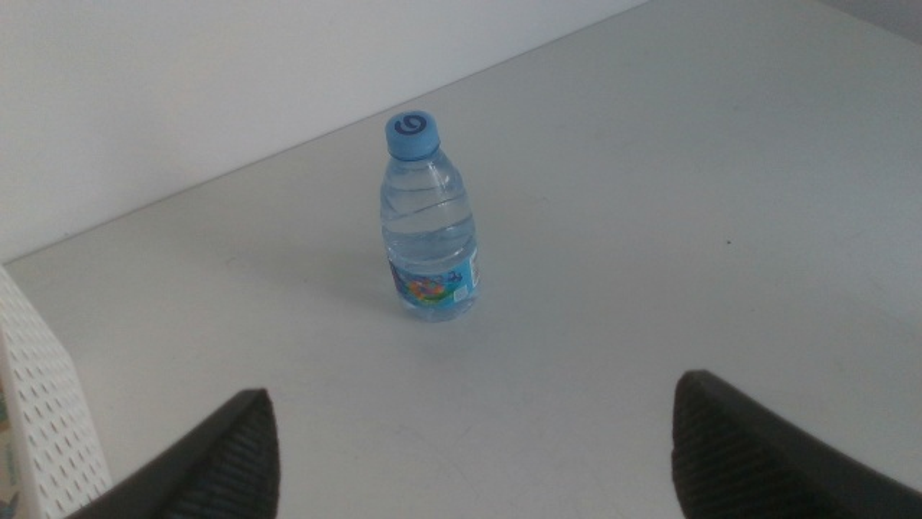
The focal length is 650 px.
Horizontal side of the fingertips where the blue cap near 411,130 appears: left
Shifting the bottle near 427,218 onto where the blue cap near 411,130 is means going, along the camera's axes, 0.007 m left, 0.050 m up and 0.032 m back.
